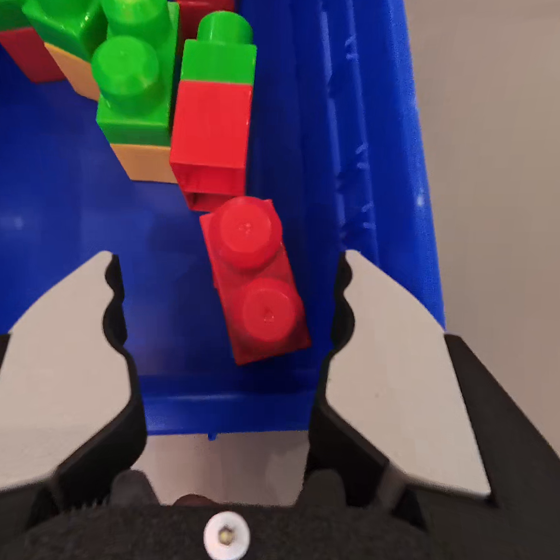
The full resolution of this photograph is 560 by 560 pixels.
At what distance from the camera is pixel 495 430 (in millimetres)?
72

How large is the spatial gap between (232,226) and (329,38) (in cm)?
11.2

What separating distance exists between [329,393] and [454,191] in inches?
7.73

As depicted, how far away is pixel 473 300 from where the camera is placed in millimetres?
224

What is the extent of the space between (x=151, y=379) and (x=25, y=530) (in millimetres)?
143

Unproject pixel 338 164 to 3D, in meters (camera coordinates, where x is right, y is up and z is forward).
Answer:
(0.024, 0.051, 0.170)

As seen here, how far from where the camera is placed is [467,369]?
0.278ft

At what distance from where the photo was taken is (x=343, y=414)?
72 mm

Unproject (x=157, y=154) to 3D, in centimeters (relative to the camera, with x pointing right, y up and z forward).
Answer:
(-6.3, 6.2, 17.8)

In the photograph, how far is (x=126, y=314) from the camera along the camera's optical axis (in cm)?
19.6

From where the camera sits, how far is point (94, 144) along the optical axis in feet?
0.684

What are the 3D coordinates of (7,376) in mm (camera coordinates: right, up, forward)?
(-57, -20, 70)

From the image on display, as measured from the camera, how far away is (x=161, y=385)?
0.574 ft

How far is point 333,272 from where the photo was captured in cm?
17.6

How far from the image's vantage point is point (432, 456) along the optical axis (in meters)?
0.067
